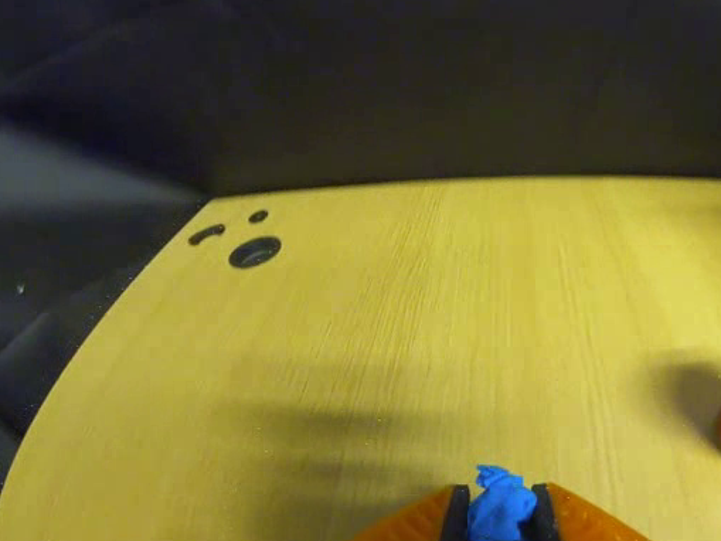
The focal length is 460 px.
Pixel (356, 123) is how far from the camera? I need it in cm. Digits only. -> 42.0
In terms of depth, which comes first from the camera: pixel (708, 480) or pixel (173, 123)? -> pixel (708, 480)
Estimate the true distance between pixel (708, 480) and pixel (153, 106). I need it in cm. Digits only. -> 57.9
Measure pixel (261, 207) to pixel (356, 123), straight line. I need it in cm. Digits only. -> 15.8
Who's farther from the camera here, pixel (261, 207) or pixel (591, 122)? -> pixel (261, 207)
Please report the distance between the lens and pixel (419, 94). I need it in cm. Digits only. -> 37.9
